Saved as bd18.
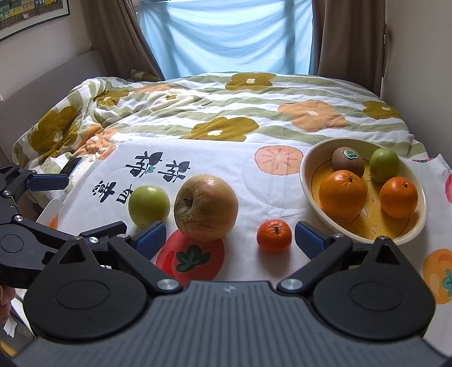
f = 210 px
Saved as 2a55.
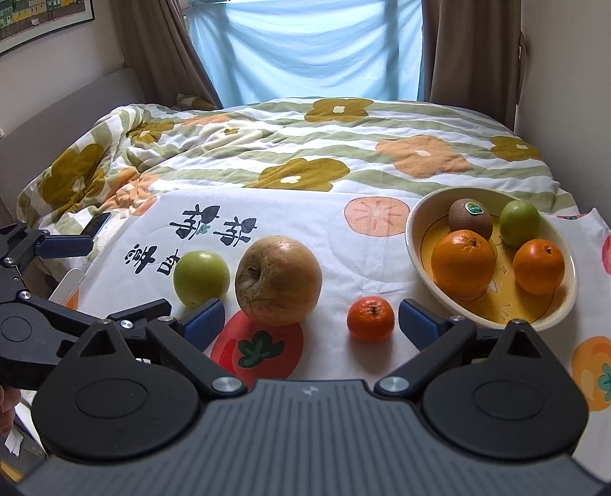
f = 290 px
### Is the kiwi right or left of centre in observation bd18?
right

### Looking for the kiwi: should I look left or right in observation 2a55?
right

